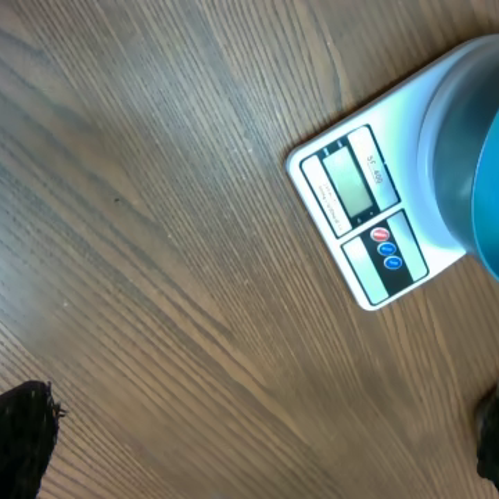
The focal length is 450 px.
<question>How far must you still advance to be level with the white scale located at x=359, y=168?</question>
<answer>9.4in</answer>
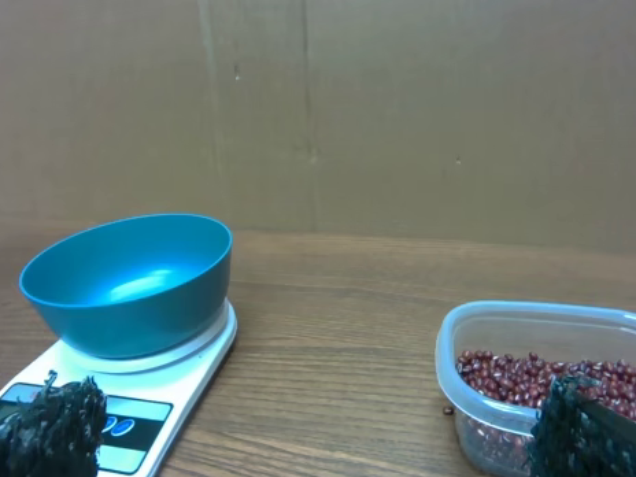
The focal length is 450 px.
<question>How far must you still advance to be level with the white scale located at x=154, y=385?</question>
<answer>7.5in</answer>
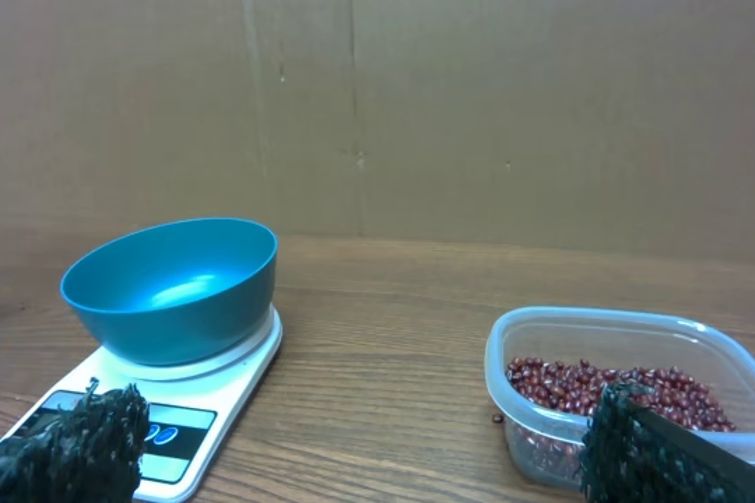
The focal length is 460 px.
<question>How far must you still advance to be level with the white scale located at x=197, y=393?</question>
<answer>7.5in</answer>
